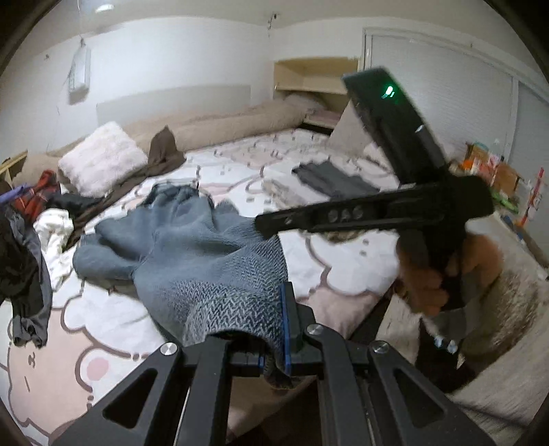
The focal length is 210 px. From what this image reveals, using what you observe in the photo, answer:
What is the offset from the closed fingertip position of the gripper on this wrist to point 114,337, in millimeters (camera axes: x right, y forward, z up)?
(-249, 104, -127)

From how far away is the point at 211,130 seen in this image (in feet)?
3.49

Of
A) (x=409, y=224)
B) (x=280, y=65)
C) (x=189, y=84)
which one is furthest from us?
(x=280, y=65)

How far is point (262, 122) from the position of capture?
4.097 ft

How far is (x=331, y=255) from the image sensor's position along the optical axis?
410 millimetres

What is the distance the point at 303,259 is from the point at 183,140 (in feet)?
3.13

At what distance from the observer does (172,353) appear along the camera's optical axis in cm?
6.3

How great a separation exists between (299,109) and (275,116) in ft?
0.79

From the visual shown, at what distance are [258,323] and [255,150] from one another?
1045 mm

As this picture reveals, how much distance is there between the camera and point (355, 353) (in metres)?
0.07

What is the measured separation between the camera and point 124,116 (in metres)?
0.89

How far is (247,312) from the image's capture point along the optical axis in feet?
0.28

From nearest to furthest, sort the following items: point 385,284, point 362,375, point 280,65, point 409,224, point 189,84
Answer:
point 362,375
point 409,224
point 385,284
point 189,84
point 280,65

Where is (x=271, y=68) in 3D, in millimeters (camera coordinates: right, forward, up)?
(-6, 1333, 1365)

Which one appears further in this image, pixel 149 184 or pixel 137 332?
pixel 149 184

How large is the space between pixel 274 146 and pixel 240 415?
3.760ft

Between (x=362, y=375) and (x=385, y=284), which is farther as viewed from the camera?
(x=385, y=284)

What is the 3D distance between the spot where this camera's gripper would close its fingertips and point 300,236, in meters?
0.34

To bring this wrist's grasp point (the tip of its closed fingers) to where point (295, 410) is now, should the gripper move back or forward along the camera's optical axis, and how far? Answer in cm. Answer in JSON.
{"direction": "forward", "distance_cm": 7.0}

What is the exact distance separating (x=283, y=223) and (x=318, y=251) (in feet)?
1.03

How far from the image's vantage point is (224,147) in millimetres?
1080

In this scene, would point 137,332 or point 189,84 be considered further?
point 189,84

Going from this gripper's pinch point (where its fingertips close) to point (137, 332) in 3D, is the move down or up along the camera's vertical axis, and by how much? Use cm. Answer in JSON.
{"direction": "down", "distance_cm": 11.7}

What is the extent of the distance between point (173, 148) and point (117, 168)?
326 mm

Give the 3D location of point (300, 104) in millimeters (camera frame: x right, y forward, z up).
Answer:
(218, 1404, 1013)

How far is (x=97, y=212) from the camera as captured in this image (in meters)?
0.52

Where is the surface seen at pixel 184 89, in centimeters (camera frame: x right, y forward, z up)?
(-57.5, 105.5, 95.3)
